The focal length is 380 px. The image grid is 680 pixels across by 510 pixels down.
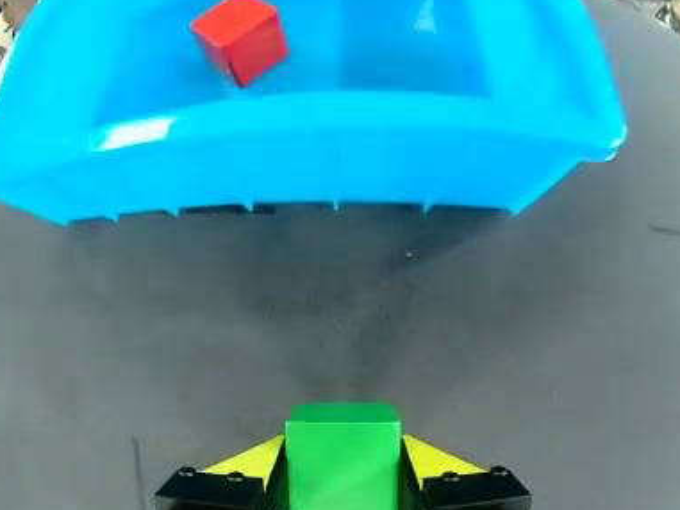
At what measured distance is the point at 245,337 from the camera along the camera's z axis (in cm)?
14.1

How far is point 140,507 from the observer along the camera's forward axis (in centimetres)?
12.7

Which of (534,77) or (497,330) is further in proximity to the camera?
(497,330)

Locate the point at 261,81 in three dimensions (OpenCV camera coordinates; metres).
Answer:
(-0.037, -0.083, 0.163)

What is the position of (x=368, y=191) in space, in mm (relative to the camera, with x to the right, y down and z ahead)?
(10, -23, 133)

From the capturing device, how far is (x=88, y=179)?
106 mm

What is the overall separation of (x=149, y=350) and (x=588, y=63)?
18.7 centimetres

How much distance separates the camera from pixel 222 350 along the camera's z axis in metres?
0.140

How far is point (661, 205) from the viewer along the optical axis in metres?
0.140

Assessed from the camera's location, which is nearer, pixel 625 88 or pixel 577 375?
pixel 577 375

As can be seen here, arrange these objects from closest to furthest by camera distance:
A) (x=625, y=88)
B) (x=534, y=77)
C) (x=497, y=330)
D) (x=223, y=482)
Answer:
(x=223, y=482)
(x=534, y=77)
(x=497, y=330)
(x=625, y=88)

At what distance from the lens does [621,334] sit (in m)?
0.128

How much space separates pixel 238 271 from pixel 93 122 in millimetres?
128

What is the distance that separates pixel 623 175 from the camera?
144 millimetres

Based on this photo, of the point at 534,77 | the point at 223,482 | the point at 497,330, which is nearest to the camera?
the point at 223,482

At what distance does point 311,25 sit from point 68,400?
22.1 cm

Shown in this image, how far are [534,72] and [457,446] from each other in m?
0.139

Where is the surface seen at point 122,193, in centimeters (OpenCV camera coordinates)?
(-8.1, -2.6, 12.5)

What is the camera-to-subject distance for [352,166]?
0.365 ft

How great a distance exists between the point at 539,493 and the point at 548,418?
1.31 inches

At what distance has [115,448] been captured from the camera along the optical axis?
13.3 centimetres

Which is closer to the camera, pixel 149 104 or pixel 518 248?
pixel 518 248

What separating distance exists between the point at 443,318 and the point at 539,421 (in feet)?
0.194
